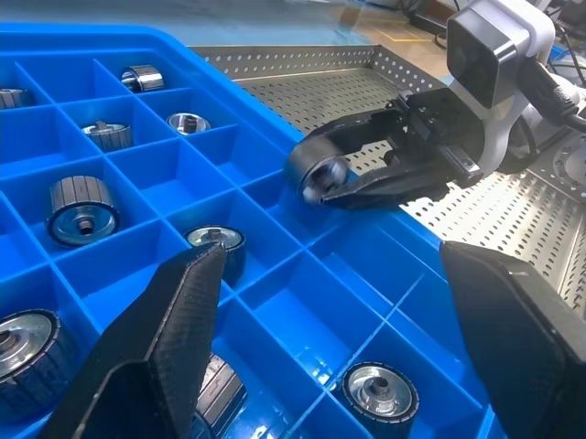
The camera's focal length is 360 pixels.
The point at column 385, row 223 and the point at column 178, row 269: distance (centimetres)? 15.5
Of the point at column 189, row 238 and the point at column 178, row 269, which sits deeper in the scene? point at column 189, row 238
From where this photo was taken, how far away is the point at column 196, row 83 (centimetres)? 27.2
